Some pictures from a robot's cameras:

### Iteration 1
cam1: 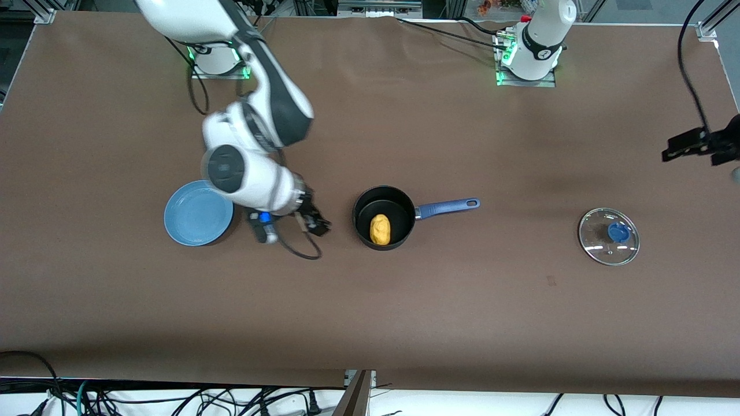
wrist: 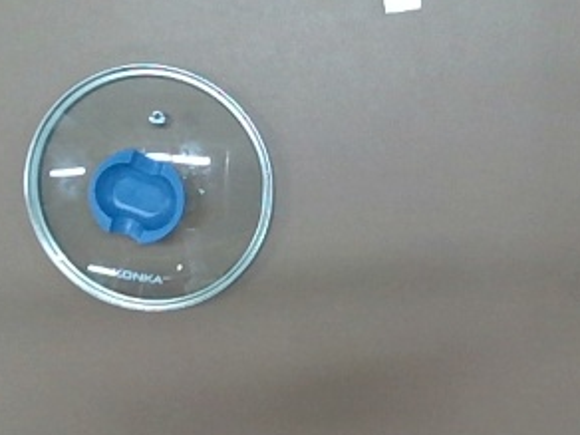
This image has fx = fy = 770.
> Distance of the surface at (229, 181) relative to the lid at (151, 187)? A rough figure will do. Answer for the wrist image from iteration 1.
approx 6 cm

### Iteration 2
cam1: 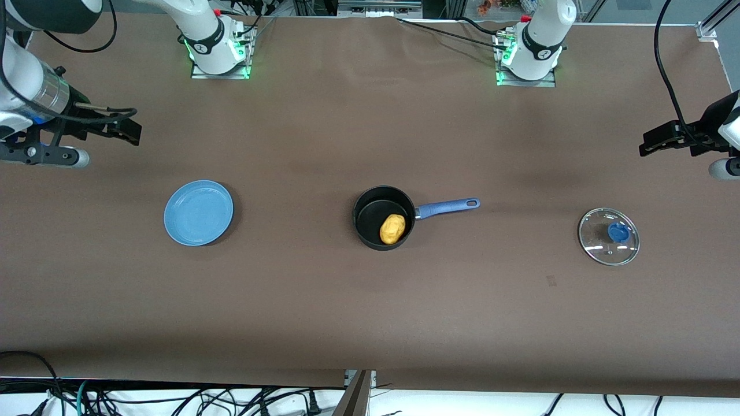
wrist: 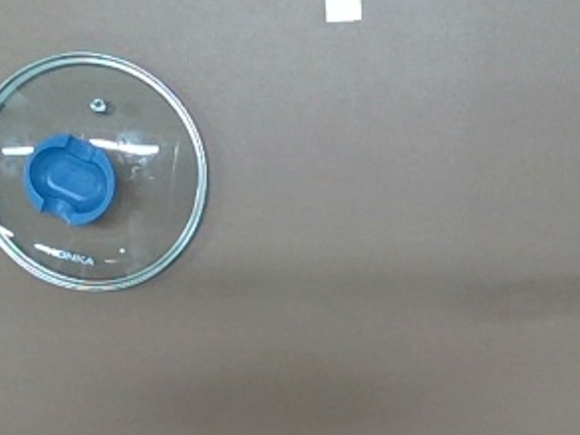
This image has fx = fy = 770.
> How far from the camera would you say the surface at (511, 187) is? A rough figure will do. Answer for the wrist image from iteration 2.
The camera is 56 cm from the surface at (511, 187).
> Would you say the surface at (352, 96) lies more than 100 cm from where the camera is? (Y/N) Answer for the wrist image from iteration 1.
N
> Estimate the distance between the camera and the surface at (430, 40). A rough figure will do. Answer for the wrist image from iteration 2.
Roughly 55 cm.
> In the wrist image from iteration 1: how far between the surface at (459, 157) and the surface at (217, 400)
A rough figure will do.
I get 25 cm.
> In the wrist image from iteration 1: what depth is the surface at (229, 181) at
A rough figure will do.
I'd estimate 54 cm.
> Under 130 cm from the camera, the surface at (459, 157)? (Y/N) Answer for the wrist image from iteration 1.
Y
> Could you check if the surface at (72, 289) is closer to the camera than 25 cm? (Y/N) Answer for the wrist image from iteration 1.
N
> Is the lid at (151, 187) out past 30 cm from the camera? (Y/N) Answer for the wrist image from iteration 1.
Y
